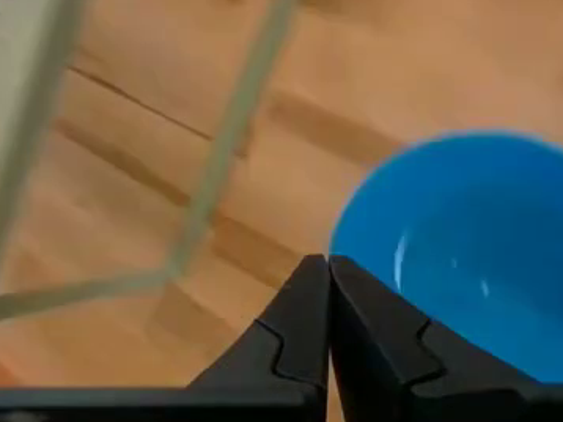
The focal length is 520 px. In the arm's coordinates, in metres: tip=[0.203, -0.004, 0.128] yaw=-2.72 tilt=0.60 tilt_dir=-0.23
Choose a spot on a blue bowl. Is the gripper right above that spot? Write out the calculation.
Blue bowl: pixel (488, 224)
Where the gripper would land: (457, 236)
Gap right in the picture: about 0.012 m
Gap up in the picture: about 0.005 m
Picture right, in the arm's axes = (cos(yaw), sin(yaw)) = (cos(-2.72), sin(-2.72)) = (-0.912, -0.409)
Picture up, in the arm's axes = (-sin(yaw), cos(yaw)) = (0.409, -0.912)
Move = gap right * picture right + gap up * picture up = 0.012 * (-0.912, -0.409) + 0.005 * (0.409, -0.912) = (-0.009, -0.009) m
Target = tip + move = (0.203, -0.004) + (-0.009, -0.009) = (0.194, -0.013) m
Distance to move = sqrt((-0.009)^2 + (-0.009)^2) = 0.013 m
Lined up (within 0.02 m)? 0.013 < 0.02, so yes
